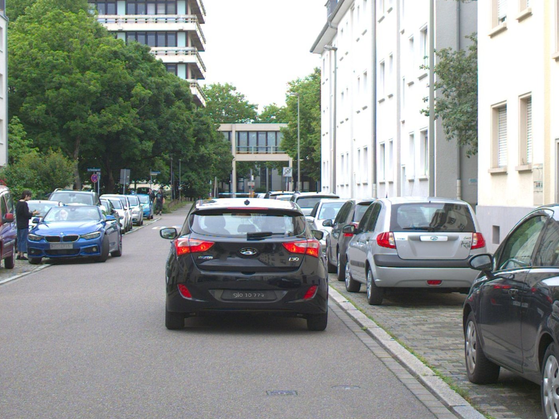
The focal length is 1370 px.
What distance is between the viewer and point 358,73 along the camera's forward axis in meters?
65.3

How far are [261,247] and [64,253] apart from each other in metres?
17.7

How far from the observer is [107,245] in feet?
102

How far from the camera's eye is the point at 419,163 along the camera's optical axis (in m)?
45.0

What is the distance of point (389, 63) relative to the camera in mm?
53372

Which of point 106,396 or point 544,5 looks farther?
point 544,5

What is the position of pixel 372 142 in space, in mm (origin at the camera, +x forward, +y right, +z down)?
(58445, 3980, -2831)

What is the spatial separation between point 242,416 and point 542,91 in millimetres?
18964

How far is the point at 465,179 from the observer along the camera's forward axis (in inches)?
1546

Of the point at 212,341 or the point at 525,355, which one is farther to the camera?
the point at 212,341

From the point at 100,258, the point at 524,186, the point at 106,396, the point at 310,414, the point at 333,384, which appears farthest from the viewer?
the point at 100,258

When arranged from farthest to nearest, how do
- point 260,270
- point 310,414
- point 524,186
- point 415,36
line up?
1. point 415,36
2. point 524,186
3. point 260,270
4. point 310,414

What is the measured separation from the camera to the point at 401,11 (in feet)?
162

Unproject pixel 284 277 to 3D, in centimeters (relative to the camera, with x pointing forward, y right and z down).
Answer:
(1411, 5, 70)

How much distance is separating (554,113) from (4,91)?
187 feet

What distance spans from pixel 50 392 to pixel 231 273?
13.2 ft

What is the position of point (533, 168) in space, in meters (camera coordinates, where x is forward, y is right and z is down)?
(28.15, 5.20, -0.83)

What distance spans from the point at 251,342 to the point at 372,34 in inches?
1829

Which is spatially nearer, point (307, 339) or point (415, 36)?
point (307, 339)

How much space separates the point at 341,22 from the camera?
69.6m

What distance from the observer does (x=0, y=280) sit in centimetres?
2580

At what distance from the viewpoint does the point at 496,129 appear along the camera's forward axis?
32.0 meters

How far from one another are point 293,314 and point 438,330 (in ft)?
7.65
